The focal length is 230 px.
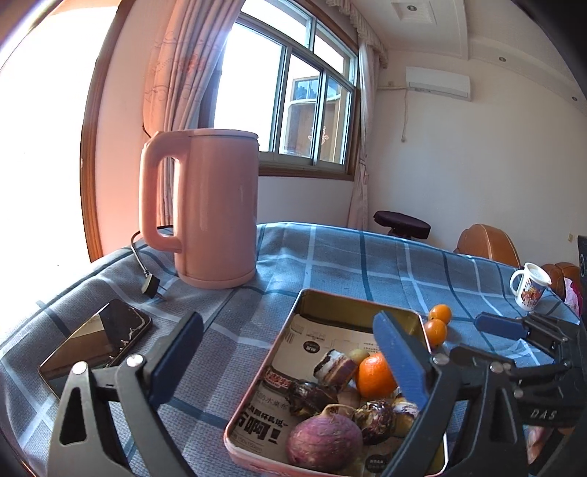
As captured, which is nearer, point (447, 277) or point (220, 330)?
point (220, 330)

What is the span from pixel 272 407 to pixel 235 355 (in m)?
0.070

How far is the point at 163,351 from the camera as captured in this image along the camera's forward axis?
0.071 meters

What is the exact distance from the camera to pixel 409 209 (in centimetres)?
226.7

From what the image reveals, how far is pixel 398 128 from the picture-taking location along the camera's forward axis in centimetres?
207.6

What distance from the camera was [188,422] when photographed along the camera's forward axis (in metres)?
0.126

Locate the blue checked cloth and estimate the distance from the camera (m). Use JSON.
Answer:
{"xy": [385, 264], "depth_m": 0.412}

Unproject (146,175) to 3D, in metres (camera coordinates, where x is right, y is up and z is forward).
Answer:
(-0.172, 0.092, 0.225)

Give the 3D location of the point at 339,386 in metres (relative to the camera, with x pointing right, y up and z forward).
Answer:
(0.046, -0.117, 0.165)

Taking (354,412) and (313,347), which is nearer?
(354,412)

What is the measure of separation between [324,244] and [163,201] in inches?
27.80

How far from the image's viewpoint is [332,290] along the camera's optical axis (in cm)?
35.2

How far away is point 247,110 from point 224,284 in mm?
1237

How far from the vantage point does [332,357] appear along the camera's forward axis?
179mm

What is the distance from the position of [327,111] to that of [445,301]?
6.654 ft

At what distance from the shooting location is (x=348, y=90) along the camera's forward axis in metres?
1.835

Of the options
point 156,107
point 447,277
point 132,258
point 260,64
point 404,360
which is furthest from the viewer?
point 260,64

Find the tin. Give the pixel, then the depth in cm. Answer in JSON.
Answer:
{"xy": [358, 301], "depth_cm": 24.8}

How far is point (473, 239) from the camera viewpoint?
1.297 metres
